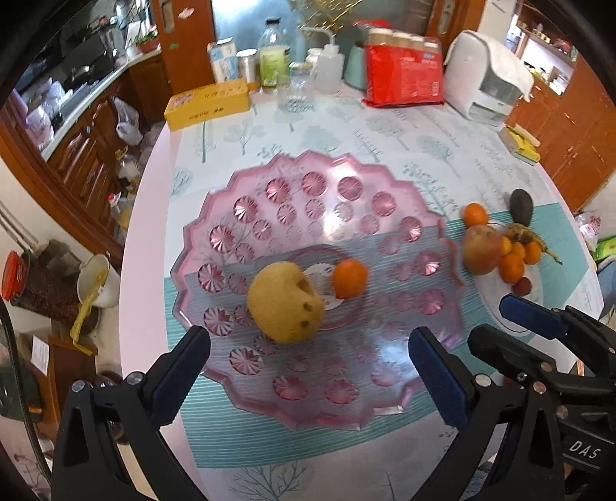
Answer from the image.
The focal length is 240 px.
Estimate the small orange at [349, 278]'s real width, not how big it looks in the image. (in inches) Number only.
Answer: 1.4
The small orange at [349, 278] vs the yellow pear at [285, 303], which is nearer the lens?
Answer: yellow pear
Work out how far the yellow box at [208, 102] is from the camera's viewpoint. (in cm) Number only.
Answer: 36.8
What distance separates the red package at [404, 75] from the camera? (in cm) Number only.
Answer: 37.9
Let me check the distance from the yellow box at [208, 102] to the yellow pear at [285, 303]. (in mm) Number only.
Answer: 437
